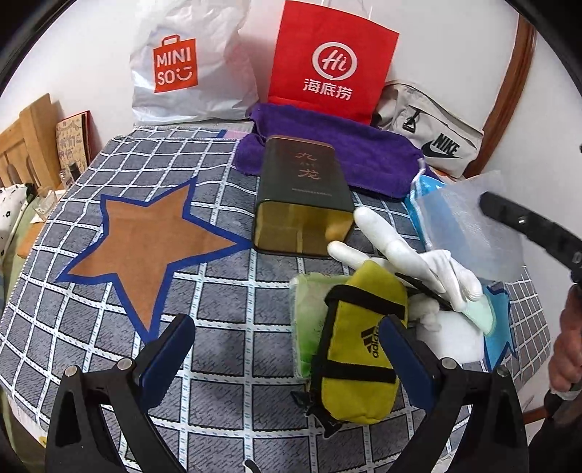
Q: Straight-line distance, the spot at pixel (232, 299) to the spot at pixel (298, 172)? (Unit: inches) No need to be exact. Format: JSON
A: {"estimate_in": 5}
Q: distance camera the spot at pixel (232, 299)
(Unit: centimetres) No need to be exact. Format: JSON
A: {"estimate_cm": 17}
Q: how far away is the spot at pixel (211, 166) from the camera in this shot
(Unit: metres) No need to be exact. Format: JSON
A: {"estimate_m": 0.26}
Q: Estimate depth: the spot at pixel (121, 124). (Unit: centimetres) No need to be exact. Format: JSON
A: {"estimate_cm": 43}
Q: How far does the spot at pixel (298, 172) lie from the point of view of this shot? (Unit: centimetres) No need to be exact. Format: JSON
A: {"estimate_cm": 18}
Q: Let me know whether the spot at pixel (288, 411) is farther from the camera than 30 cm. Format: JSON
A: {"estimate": false}
